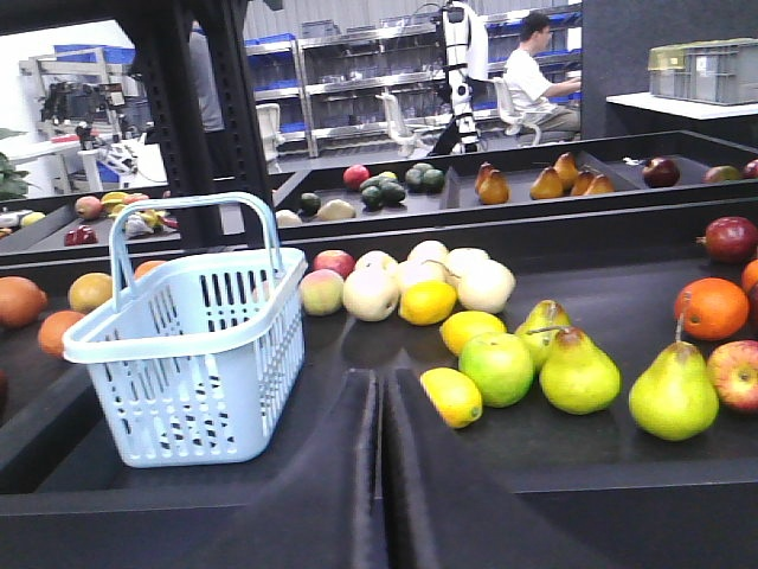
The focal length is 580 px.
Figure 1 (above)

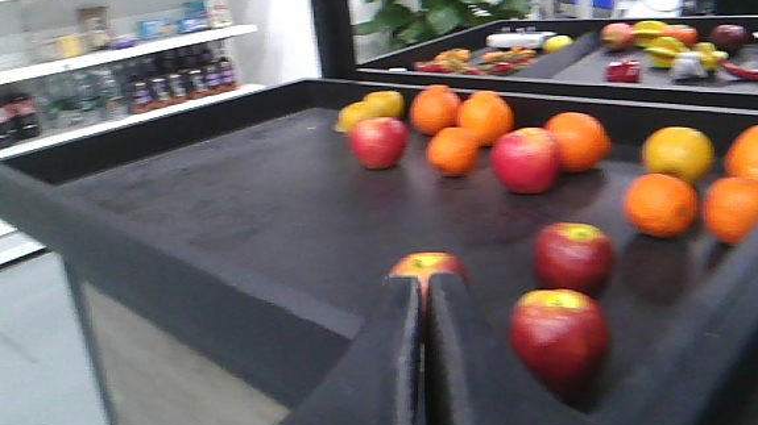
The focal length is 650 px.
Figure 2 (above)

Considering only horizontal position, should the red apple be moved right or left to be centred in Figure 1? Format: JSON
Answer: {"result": "left"}
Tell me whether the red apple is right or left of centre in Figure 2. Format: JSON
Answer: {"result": "right"}
